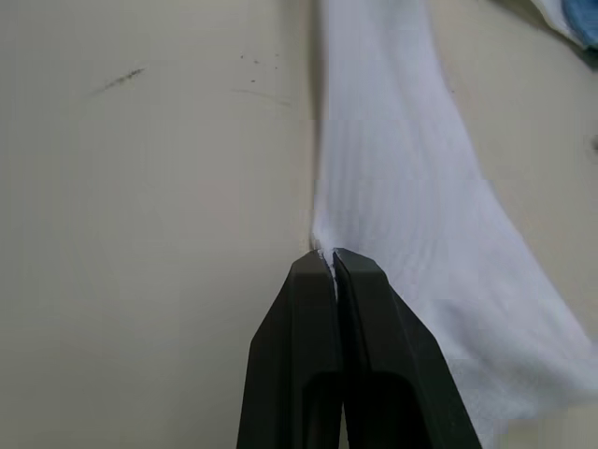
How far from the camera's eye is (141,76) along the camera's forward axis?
0.363 ft

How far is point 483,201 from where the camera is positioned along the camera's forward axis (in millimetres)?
122

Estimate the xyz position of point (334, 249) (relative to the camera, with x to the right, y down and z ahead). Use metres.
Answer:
(0.009, 0.007, 0.091)

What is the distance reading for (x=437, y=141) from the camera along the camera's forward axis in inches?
4.82

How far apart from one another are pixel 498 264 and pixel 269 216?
0.234ft

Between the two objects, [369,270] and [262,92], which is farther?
[262,92]

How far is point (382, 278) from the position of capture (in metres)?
0.075

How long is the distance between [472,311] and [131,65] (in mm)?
124

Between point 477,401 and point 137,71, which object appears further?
point 137,71

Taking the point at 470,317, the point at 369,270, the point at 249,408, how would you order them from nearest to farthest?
the point at 249,408 → the point at 369,270 → the point at 470,317

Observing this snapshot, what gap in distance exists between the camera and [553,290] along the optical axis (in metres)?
0.109

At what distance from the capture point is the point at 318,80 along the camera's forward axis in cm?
12.6

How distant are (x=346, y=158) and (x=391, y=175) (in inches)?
0.57

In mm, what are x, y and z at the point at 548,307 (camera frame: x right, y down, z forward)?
(72, 24, 104)

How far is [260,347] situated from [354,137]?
72 millimetres

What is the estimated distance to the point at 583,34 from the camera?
218 millimetres

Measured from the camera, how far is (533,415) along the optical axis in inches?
3.41

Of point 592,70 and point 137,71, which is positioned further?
point 592,70

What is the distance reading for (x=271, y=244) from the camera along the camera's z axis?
98 mm

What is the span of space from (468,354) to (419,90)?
0.297 feet

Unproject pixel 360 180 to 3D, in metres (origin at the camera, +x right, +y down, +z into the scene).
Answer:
(0.018, -0.012, 0.107)

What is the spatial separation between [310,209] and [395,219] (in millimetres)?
25

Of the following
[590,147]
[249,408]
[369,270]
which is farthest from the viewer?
[590,147]
